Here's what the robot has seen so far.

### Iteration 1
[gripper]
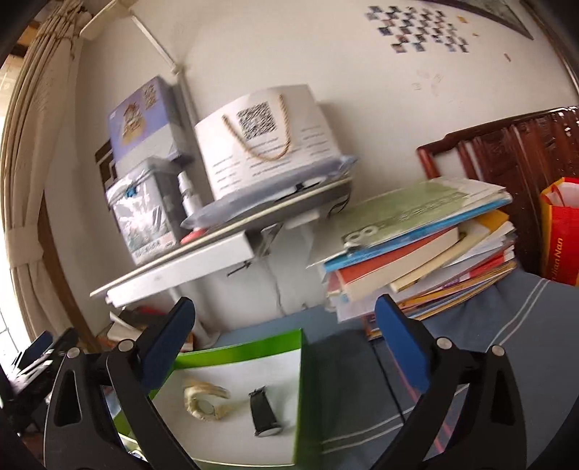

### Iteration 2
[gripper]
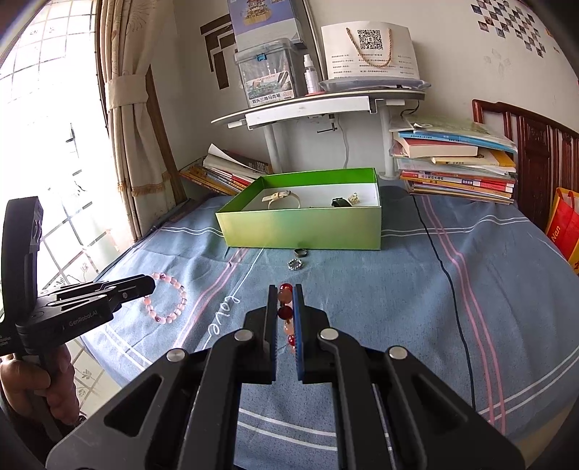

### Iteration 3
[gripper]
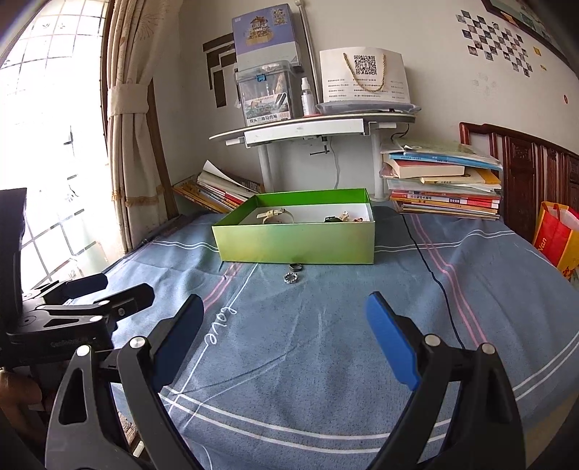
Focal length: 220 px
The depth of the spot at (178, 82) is 630 millimetres.
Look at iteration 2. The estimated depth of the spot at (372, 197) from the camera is 444 millimetres.
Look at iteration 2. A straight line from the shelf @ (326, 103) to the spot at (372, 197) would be 215 millimetres long.
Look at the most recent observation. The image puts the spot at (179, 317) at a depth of 83 millimetres.
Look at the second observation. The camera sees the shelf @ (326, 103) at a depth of 348 millimetres.
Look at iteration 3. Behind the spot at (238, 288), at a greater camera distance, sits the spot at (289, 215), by 131 millimetres.
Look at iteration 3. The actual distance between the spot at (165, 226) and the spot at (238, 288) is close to 429 millimetres.
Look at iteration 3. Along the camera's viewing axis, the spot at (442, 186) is 399 millimetres out.
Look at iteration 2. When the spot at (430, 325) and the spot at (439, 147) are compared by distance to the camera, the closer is the spot at (430, 325).
